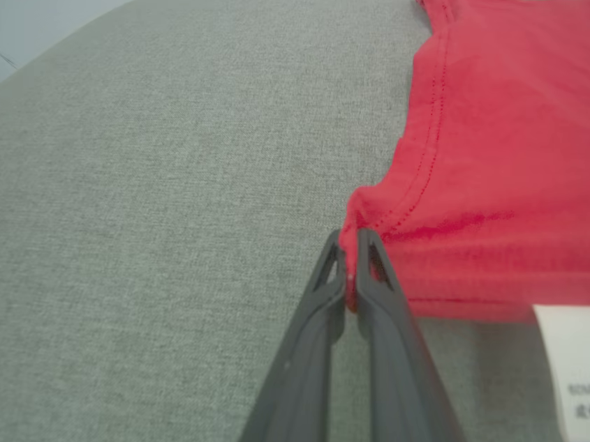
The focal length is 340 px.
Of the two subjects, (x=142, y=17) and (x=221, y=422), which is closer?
(x=221, y=422)

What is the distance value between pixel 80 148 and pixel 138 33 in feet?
0.509

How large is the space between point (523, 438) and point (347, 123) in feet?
0.503

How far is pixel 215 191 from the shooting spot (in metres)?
0.163

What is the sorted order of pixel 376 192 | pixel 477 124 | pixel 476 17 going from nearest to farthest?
pixel 376 192, pixel 477 124, pixel 476 17

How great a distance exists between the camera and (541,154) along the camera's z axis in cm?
14.1

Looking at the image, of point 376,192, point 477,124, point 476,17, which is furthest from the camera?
point 476,17

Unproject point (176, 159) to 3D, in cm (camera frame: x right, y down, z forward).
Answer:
(-5.8, -3.1, 17.9)

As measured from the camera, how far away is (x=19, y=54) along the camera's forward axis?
0.715 m

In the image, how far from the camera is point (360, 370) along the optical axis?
0.364ft

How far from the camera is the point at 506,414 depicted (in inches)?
3.69

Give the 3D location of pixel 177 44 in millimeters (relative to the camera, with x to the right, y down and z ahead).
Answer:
(-86, -132, 267)

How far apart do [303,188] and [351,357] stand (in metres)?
0.076

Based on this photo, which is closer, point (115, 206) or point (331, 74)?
point (115, 206)

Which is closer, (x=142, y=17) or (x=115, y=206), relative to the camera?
(x=115, y=206)

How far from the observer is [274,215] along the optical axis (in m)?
0.150

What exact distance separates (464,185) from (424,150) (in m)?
0.029

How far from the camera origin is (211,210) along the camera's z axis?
157 mm

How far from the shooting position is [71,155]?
0.639ft

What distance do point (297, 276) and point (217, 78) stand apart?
150mm

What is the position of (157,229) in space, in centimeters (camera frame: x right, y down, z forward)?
(-5.9, 0.4, 15.6)

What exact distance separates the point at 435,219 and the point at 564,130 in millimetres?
94

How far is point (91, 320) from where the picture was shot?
139mm
